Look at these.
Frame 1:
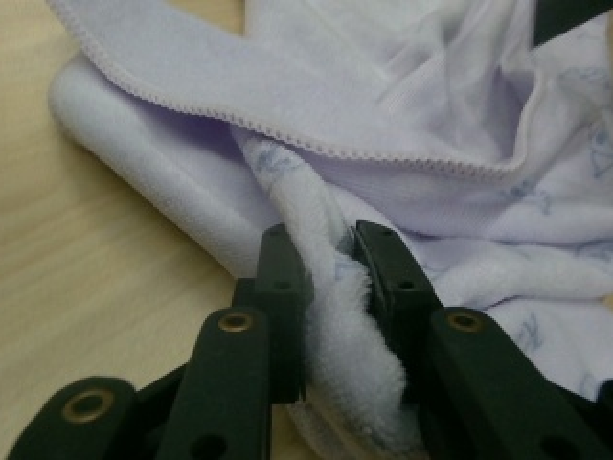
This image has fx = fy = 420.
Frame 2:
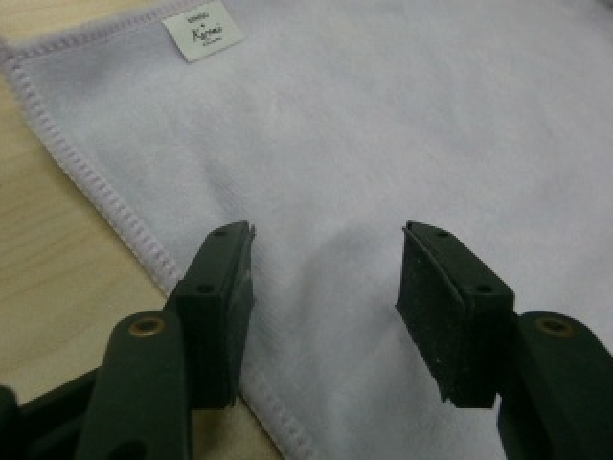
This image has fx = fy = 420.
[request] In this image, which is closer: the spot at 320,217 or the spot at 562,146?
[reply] The spot at 320,217
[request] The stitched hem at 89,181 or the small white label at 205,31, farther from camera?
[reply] The small white label
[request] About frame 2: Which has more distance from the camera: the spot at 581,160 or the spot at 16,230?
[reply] The spot at 581,160
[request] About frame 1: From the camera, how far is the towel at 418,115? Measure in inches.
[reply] About 7.1 inches
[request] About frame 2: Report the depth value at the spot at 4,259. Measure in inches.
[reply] About 4.1 inches
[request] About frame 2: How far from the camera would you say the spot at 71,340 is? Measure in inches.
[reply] About 3.9 inches
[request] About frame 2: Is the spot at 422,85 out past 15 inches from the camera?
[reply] No
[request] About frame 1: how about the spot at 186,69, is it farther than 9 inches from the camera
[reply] No
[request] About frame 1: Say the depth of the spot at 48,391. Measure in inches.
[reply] About 3.9 inches
